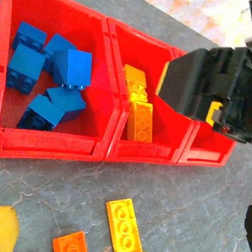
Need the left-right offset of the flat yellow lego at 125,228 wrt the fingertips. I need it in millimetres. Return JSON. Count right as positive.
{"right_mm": -5}
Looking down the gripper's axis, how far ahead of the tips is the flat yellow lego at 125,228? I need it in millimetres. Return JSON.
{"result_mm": 124}
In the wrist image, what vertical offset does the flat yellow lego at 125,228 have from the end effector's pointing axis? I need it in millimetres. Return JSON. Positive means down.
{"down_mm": 147}
